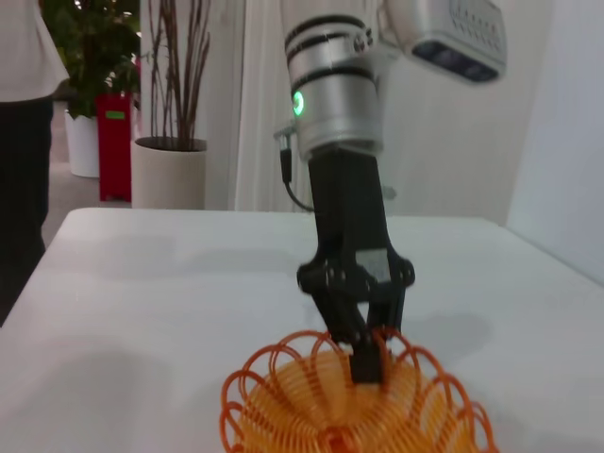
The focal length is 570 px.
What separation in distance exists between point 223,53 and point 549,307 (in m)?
1.798

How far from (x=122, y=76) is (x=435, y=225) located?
2345mm

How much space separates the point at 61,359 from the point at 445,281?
38.1 centimetres

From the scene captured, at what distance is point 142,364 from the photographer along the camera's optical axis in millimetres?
410

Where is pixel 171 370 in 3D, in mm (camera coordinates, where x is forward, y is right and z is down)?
(407, -97, 101)

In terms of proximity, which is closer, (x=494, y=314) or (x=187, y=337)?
(x=187, y=337)

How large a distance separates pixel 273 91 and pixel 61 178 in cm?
183.9

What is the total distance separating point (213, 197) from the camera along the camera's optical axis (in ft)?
7.513

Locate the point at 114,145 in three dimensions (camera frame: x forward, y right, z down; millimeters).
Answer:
(2856, -960, -407)

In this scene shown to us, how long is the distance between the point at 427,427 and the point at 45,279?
0.375 metres

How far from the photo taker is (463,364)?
1.477ft

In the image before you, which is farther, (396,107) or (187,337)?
(396,107)

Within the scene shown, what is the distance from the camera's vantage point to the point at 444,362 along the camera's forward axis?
1.478ft

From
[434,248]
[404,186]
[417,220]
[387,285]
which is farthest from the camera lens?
[404,186]

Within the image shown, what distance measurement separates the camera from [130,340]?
44.2cm

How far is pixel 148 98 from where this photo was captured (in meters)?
2.429

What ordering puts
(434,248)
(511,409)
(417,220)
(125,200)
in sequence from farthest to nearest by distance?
(125,200) > (417,220) > (434,248) > (511,409)

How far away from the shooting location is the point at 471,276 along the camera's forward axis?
24.92 inches

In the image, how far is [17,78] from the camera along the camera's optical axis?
39.65 inches

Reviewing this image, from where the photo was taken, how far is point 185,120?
223.3 cm

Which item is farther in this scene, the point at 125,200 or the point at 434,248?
the point at 125,200

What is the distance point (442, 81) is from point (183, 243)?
0.887 meters

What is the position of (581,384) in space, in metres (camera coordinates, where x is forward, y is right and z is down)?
(0.440, 0.208, 0.120)
